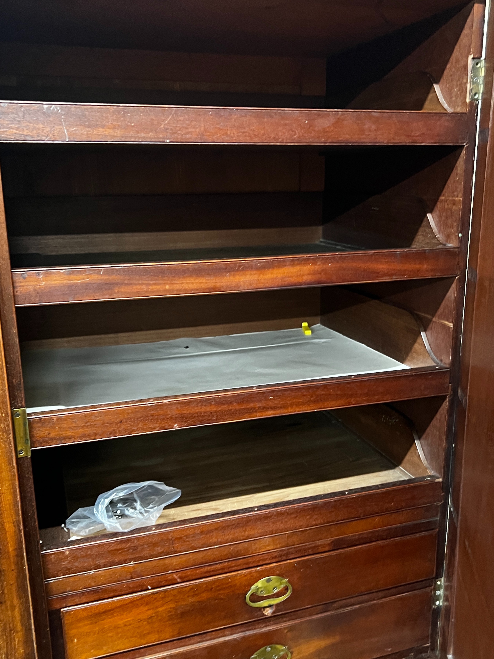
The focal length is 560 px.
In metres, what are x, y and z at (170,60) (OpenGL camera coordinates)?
(-0.19, 0.66, -1.39)

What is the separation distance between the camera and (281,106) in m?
1.50

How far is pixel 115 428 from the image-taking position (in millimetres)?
930

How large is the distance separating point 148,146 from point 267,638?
0.97 m

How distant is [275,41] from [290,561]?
114 cm

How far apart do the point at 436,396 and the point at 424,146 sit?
502mm

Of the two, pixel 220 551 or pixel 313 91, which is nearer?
pixel 220 551

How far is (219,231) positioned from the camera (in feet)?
4.97

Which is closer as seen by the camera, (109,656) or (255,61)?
(109,656)

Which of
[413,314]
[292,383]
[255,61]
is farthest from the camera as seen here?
[255,61]

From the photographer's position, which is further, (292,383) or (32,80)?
(32,80)

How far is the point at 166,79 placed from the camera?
1.39 m

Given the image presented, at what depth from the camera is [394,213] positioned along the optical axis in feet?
4.13

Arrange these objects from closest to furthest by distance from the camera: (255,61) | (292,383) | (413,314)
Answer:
(292,383) < (413,314) < (255,61)

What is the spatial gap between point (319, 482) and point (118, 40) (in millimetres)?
1084

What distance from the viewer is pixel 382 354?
131 centimetres

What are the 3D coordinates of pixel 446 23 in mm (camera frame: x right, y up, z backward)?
(366, 562, -1038)

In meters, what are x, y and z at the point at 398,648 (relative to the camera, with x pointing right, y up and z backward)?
(0.34, -0.71, -1.23)

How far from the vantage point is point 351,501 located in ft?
3.67

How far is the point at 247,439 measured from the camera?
4.89ft

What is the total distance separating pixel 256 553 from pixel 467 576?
42 centimetres

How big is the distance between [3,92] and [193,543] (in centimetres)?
106

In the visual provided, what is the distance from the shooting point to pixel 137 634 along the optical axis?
1.04m
